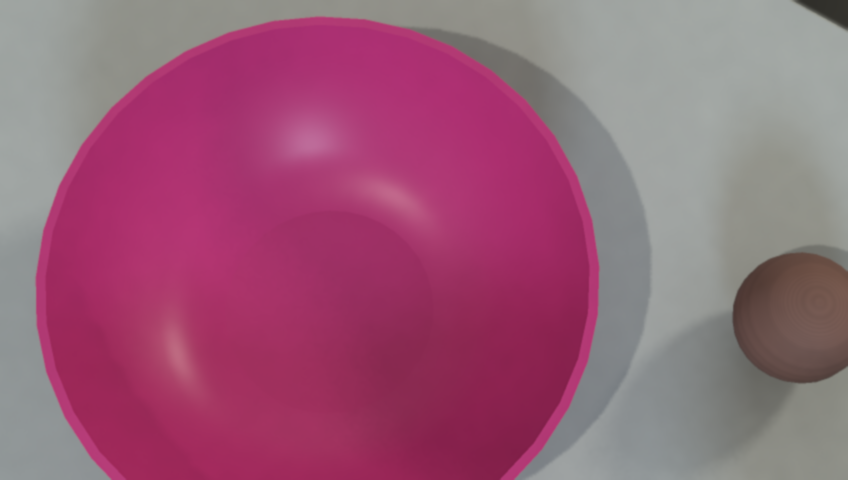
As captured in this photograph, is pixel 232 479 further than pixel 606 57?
No

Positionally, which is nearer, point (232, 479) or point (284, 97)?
point (232, 479)

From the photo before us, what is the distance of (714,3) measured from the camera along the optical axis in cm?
46.4

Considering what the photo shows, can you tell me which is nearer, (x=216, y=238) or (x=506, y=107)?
(x=506, y=107)

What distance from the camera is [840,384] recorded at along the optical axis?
0.42 metres

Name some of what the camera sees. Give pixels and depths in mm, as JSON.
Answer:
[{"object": "bowl", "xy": [317, 266], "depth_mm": 431}]

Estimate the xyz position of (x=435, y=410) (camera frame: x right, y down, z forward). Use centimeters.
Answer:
(0.4, 5.6, 41.2)

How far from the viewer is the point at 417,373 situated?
42.0 cm

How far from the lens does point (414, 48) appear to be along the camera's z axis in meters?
0.40

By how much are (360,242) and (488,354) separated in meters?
0.06

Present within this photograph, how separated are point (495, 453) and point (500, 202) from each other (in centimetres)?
8.6

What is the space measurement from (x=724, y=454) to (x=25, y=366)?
0.782 feet

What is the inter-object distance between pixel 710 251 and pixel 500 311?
0.264 ft

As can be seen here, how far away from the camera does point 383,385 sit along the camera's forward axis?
41.9 centimetres

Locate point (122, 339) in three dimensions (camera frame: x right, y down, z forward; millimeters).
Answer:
(-98, 32, 403)

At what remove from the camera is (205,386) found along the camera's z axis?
41.5 cm

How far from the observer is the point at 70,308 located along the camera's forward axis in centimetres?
38.8

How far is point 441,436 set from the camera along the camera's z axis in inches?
15.86
